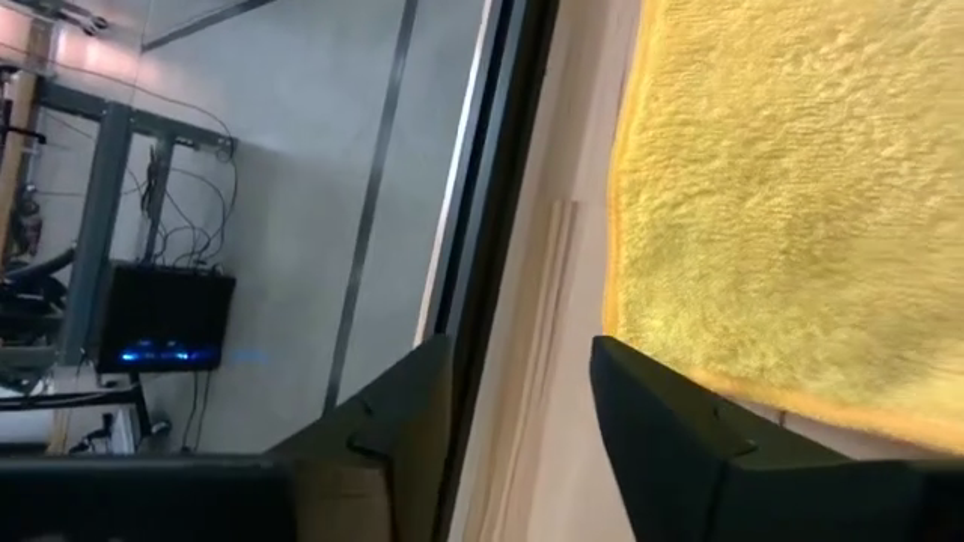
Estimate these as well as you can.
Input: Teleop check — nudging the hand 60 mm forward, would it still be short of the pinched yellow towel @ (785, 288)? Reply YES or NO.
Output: NO
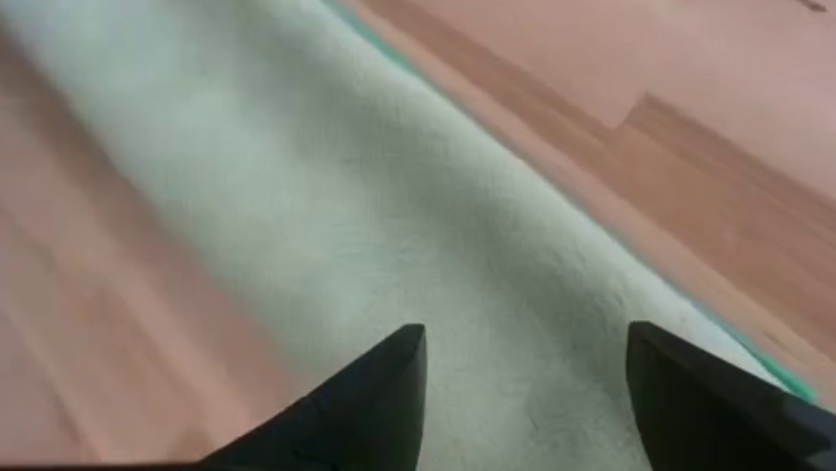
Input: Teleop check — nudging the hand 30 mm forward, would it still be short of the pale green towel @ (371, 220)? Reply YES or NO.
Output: YES
